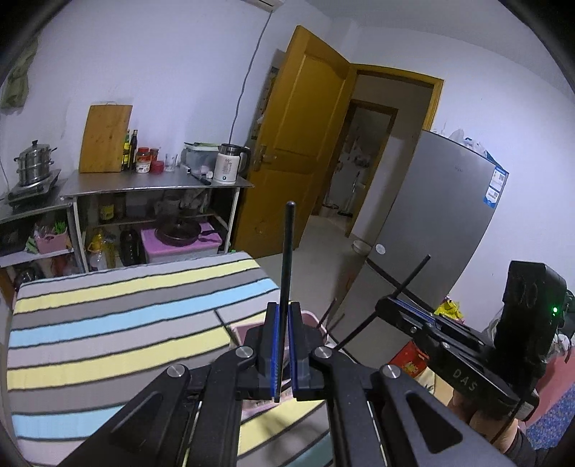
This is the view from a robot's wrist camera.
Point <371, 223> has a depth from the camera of 290.6 cm.
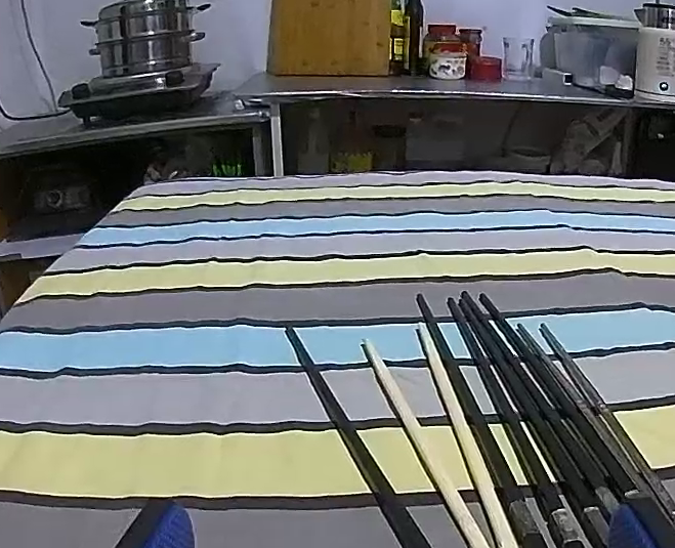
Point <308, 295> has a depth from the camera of 42.2 cm.
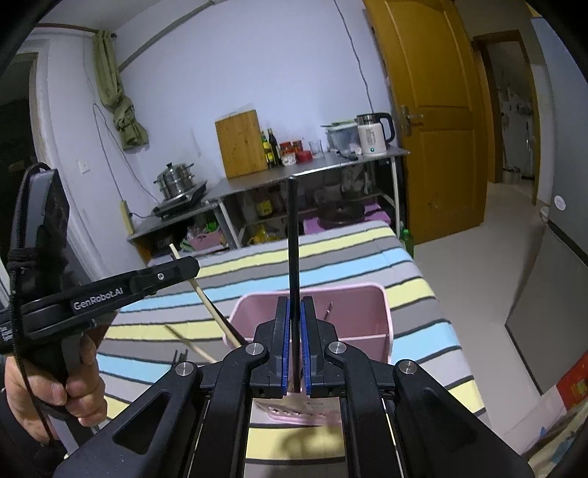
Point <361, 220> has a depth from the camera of 129.8 cm.
